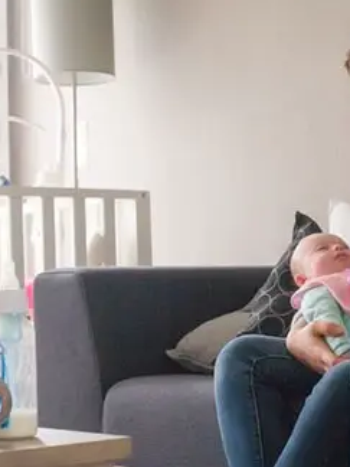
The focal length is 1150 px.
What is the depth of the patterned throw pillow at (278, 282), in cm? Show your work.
Edges: (306, 214), (260, 334)
True span ≈ 26.2 cm
Span in the image = √((306 − 260)² + (334 − 214)²) = 129 px
Distance from the camera = focal length × true span ÷ span in the image = 1150 × 26.2 ÷ 129 = 233.6 cm
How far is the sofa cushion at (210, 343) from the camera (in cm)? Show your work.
Edges: (182, 367), (248, 310)
True span ≈ 17.6 cm
Span in the image = √((248 − 182)² + (367 − 310)²) = 87 px
Distance from the camera = focal length × true span ÷ span in the image = 1150 × 17.6 ÷ 87 = 232.6 cm
